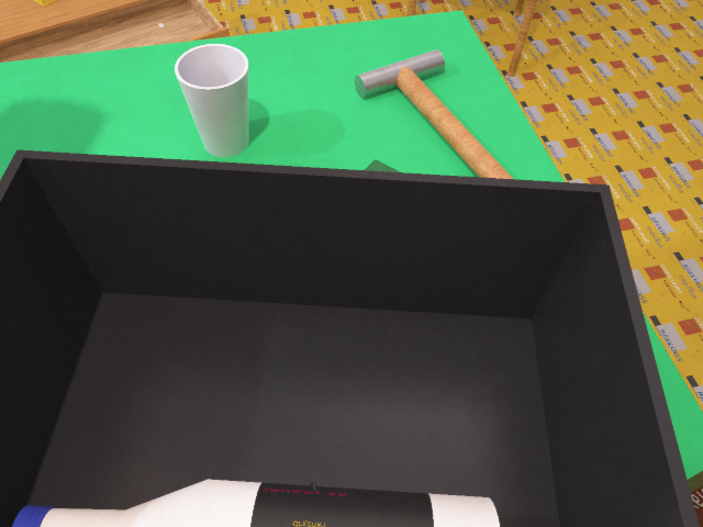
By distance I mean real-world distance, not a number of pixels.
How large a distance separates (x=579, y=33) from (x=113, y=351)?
2.282 metres

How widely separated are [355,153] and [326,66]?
15.5 centimetres

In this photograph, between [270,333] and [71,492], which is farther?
[270,333]

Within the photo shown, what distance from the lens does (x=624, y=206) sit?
1769 millimetres

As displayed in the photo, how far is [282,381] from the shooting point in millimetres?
490

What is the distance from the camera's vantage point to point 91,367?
0.493 m

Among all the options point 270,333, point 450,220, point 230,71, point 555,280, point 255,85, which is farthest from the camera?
point 255,85

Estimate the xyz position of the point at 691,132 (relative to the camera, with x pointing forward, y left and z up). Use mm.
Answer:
(1968, -1123, 434)

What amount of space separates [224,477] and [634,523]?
277 mm

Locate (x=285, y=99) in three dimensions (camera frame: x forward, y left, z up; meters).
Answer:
(0.699, 0.078, 0.193)

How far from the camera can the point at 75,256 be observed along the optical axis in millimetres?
481

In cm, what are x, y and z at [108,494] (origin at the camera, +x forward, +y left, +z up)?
(43.5, 17.8, -16.9)

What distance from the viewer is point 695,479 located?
1.365 feet

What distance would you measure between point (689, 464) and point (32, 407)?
1.627ft

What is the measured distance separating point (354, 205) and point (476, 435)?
20.6 cm

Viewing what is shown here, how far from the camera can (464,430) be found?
1.542ft

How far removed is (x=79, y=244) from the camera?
47.7cm

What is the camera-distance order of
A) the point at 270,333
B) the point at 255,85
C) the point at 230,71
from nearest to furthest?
the point at 270,333 → the point at 230,71 → the point at 255,85

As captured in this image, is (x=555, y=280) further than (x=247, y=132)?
No

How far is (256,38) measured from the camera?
0.766 metres

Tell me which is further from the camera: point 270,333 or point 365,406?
point 270,333

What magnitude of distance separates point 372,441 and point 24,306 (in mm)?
271

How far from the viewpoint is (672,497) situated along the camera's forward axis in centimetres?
28.6
